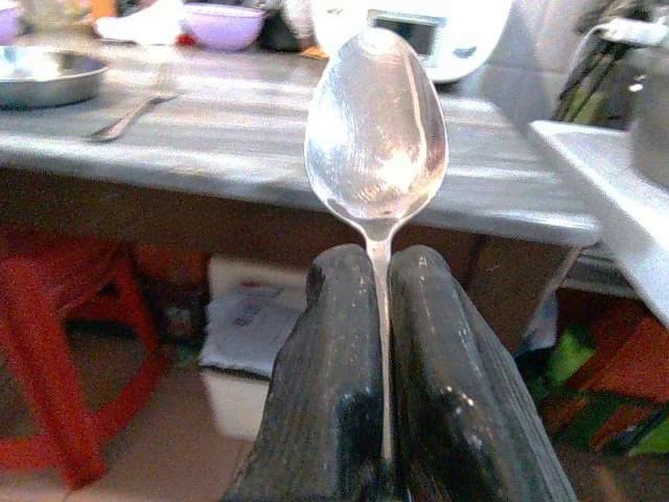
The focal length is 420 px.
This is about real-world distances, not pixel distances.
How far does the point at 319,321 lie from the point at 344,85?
83 millimetres

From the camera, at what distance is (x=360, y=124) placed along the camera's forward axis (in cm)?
12.3

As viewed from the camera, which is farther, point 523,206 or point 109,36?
point 109,36

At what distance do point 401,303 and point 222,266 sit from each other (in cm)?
88.2

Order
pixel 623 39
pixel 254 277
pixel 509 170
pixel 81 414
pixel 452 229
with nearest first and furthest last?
pixel 452 229 < pixel 509 170 < pixel 623 39 < pixel 81 414 < pixel 254 277

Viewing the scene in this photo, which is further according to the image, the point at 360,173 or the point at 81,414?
the point at 81,414

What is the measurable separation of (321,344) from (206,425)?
0.972 m

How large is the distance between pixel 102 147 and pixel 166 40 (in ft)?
1.829

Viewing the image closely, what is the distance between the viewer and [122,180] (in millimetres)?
322

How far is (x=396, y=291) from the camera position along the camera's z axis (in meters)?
0.082

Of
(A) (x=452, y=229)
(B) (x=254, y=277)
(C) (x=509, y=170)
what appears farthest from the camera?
(B) (x=254, y=277)

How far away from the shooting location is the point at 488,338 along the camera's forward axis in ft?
0.226

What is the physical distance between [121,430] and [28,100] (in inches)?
29.52

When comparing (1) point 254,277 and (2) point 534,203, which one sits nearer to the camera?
(2) point 534,203

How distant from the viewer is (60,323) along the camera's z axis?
2.125ft

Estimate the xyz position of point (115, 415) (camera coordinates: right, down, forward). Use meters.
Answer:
(-0.419, 0.324, 0.801)

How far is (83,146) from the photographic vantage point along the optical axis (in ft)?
1.072

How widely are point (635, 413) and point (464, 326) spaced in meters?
0.973

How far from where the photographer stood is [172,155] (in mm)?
329

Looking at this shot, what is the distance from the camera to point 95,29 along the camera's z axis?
0.749m

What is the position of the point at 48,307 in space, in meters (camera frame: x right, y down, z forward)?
(-0.425, 0.093, 0.623)

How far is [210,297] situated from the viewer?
39.16 inches

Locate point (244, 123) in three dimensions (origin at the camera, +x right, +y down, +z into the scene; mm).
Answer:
(-89, -117, 411)
